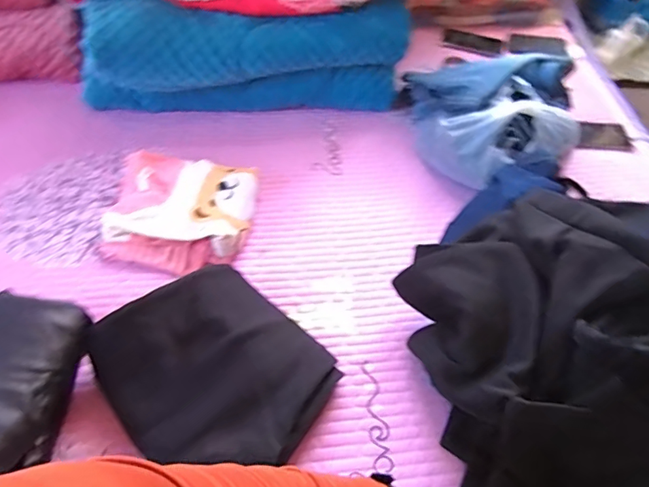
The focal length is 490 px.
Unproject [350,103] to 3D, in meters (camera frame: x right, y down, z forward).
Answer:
(0.057, -0.301, 1.048)

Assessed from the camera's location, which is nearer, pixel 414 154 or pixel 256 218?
pixel 256 218

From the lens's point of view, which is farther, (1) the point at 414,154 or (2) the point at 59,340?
(1) the point at 414,154

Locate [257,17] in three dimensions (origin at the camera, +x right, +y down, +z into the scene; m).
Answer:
(-0.128, -0.431, 0.926)

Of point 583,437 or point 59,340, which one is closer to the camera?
point 583,437

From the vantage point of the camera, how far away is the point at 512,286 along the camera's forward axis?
59.4 cm

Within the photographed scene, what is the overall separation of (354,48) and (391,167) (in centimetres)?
24.0

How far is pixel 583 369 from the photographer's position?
519mm

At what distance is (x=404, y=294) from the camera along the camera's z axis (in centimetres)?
67.9

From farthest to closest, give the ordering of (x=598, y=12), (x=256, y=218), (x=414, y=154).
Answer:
(x=598, y=12) → (x=414, y=154) → (x=256, y=218)

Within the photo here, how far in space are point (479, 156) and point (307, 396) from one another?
511 millimetres

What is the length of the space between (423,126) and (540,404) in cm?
66.5

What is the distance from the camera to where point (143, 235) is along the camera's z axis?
2.514 feet

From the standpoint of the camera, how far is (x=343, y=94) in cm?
102.9

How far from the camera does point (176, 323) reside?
0.621 metres

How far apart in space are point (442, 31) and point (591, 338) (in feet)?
3.286

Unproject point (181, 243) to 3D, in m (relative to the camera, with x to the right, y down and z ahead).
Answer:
(-0.229, 0.001, 0.779)

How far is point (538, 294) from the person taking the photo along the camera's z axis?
0.578 m

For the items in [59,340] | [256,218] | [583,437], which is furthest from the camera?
[256,218]

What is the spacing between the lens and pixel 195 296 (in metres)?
0.640

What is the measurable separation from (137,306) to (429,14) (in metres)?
1.081

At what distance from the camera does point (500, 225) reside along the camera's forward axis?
68.5 centimetres

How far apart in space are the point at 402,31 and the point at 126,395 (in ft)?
2.632
